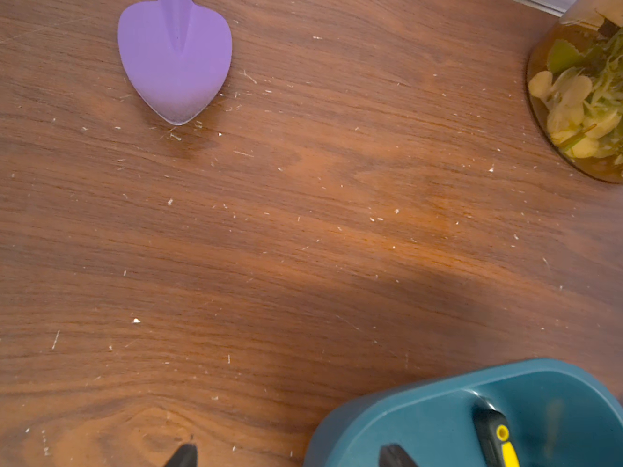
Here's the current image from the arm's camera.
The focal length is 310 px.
[INFO] farther one between the surface at [386, 46] and the surface at [136, 257]: surface at [386, 46]
[INFO] the surface at [555, 171] camera depth (meters): 0.291
[INFO] sensor-to-surface at [516, 423] distance (meters): 0.206
